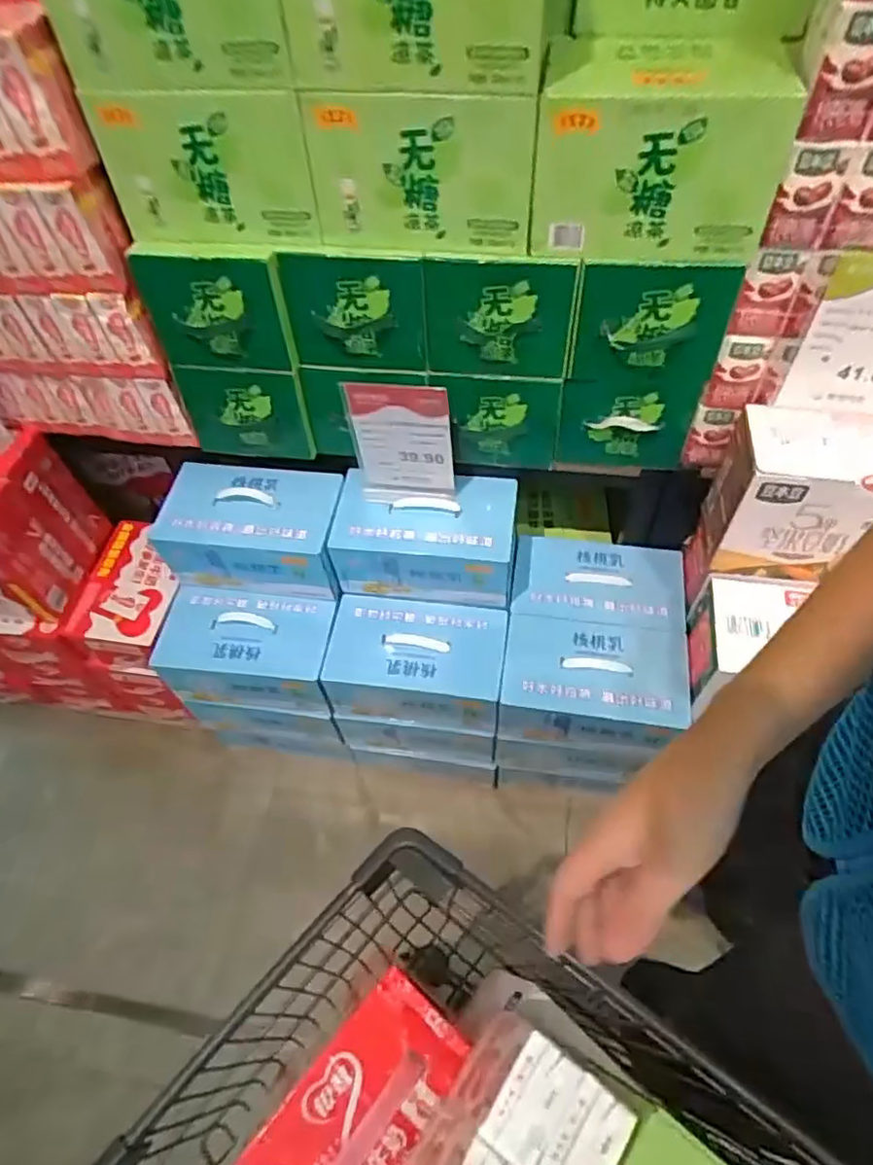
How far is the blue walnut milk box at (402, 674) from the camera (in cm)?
111.7
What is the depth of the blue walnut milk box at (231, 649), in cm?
113.3
